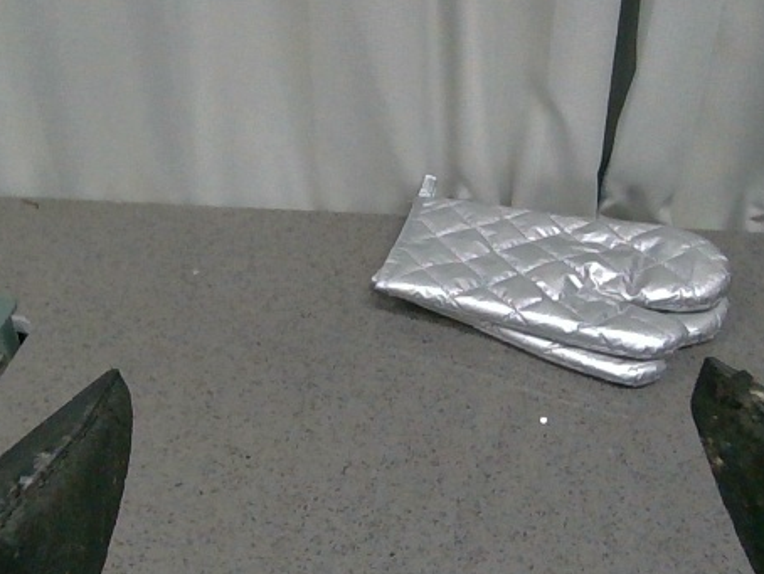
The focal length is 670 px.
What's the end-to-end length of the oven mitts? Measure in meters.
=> 0.250
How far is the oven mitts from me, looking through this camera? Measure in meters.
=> 0.494
